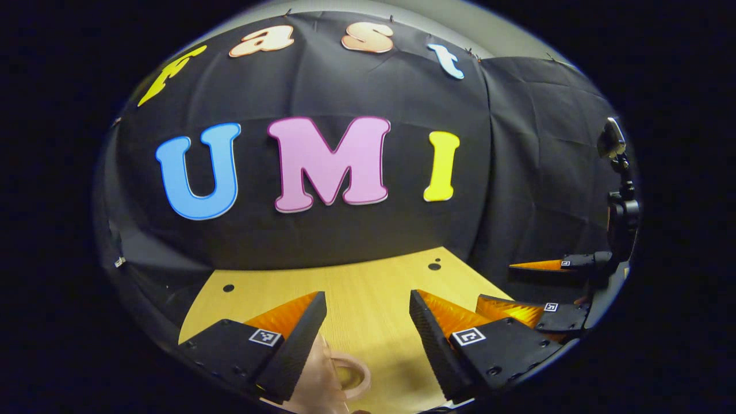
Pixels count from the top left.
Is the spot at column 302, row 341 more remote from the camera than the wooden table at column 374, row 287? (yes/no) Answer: no
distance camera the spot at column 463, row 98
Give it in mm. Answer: 572 mm
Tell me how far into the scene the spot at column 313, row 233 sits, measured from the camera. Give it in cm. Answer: 61.5 cm
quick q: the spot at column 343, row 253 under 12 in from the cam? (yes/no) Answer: no
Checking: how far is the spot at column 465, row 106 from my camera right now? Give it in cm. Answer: 58.9 cm
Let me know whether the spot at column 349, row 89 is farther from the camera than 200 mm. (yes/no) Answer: yes
